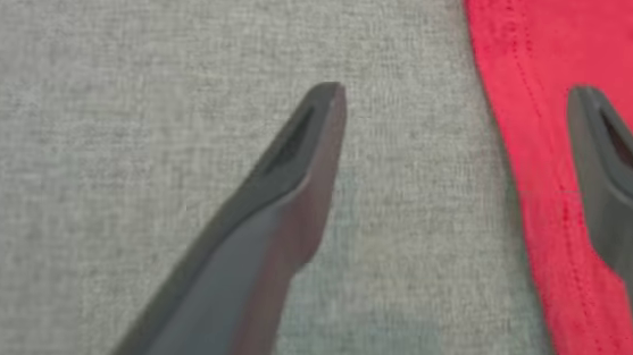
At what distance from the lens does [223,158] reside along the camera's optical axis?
0.505ft

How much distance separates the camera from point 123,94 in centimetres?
15.9

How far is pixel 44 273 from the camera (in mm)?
148

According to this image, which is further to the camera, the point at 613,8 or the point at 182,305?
the point at 613,8

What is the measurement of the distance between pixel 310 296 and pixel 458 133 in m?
0.058

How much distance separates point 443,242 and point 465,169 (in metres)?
0.021

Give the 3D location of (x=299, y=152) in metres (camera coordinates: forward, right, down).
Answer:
(0.090, -0.002, -0.004)

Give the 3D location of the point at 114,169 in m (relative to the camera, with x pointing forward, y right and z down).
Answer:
(0.153, -0.049, -0.003)

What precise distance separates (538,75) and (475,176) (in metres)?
0.038

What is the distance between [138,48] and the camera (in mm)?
162

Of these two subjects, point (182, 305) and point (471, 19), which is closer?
point (182, 305)

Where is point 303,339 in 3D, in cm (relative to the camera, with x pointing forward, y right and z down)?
(14.4, -0.2, 3.8)

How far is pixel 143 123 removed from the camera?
157mm

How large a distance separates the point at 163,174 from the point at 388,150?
5.8 centimetres

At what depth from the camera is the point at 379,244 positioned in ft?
0.487

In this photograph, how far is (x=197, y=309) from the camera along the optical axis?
7.2 centimetres

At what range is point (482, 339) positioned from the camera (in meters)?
0.143

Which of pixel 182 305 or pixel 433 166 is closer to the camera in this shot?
pixel 182 305

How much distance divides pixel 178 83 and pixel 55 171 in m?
0.036

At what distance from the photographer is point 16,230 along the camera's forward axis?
0.151 meters

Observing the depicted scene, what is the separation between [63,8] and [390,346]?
0.417ft
